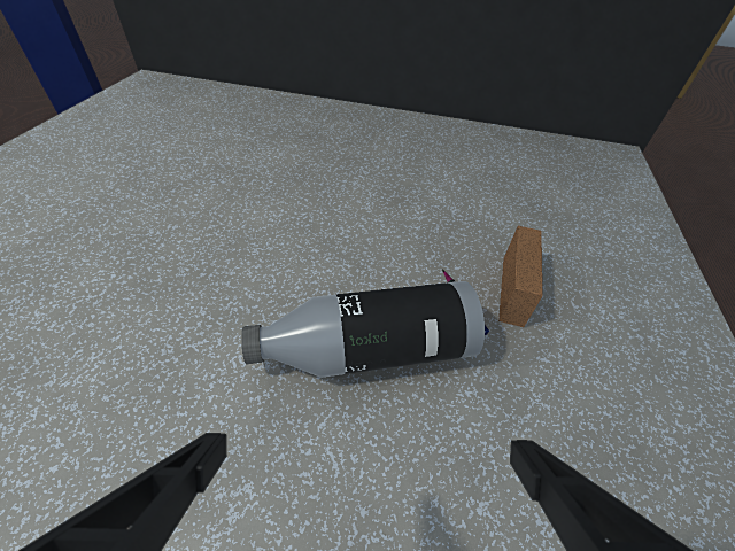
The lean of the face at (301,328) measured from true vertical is 57°.
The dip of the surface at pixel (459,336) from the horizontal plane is 59°.
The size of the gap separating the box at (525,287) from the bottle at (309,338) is 0.046 m.
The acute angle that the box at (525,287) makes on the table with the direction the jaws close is 74°.
